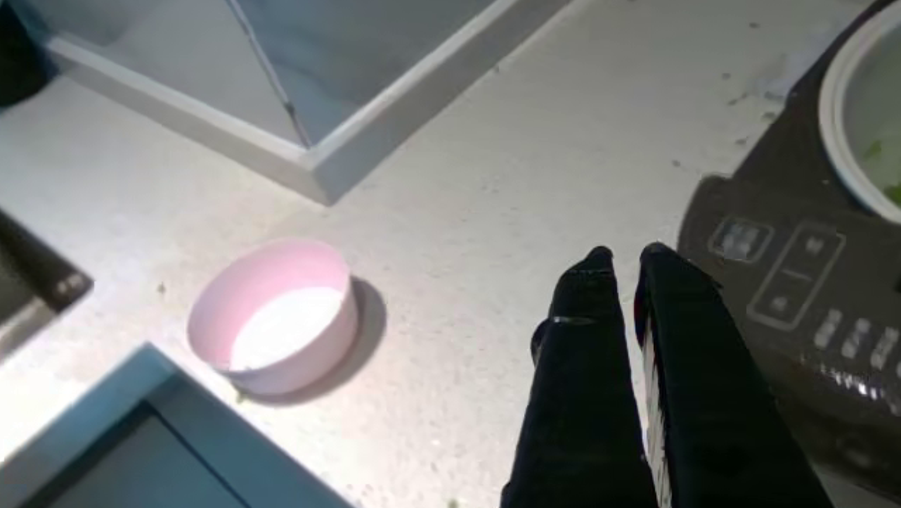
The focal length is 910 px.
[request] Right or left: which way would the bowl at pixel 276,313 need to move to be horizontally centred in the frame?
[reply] Right.
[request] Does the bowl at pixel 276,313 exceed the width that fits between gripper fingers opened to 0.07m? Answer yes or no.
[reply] Yes.
